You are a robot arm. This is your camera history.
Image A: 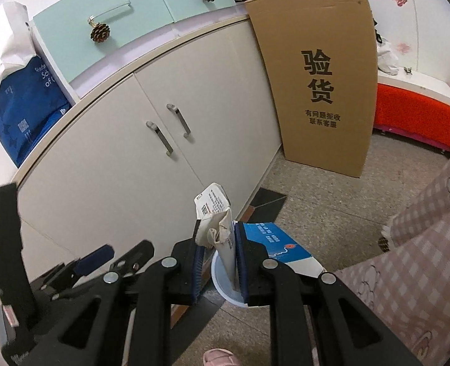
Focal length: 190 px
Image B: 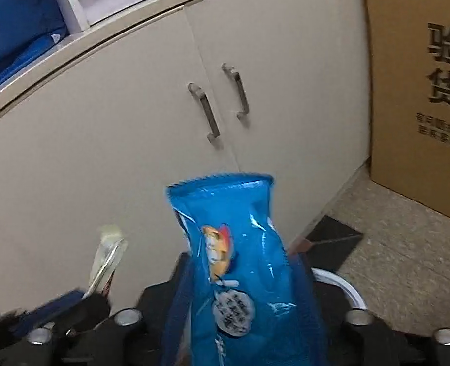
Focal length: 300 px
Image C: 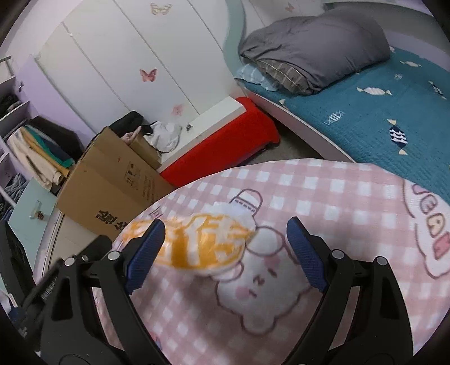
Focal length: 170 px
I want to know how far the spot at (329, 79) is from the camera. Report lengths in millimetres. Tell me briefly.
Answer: The spot at (329, 79) sits about 584 mm away.
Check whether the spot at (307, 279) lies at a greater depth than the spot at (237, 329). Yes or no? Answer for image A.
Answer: no
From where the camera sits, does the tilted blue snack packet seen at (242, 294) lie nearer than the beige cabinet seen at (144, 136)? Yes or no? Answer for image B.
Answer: yes
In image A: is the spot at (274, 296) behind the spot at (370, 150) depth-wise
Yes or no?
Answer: no
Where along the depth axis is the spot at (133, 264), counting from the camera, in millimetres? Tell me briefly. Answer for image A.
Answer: Its depth is about 127 mm.
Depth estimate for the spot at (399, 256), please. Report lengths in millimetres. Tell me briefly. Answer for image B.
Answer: Looks like 773 mm.
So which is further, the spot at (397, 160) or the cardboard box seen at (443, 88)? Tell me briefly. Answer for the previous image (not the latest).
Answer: It's the spot at (397, 160).
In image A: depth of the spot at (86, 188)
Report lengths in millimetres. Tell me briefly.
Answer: The camera is 316 mm from the spot at (86, 188).
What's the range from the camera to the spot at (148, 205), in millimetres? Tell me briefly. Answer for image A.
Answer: Somewhere near 455 mm.
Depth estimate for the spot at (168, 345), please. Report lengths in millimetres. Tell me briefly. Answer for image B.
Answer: It's 71 mm away.
